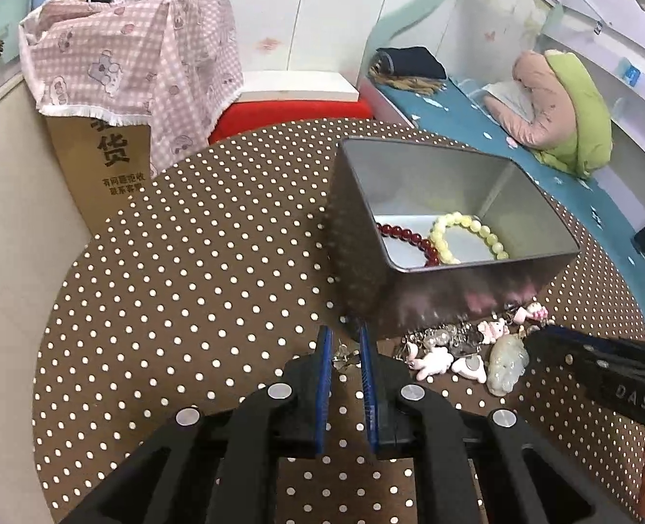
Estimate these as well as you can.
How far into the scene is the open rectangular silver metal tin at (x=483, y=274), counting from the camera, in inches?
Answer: It's roughly 4.8 inches from the lens.
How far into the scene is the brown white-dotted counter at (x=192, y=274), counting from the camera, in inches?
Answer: It's roughly 6.8 inches from the lens.
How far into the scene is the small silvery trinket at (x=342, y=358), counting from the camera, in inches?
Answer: It's roughly 6.1 inches from the lens.
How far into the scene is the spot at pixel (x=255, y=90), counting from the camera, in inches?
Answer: It's roughly 42.0 inches from the lens.
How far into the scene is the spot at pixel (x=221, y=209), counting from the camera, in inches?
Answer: It's roughly 8.2 inches from the lens.
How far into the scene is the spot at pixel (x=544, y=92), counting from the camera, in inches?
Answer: It's roughly 36.7 inches from the lens.
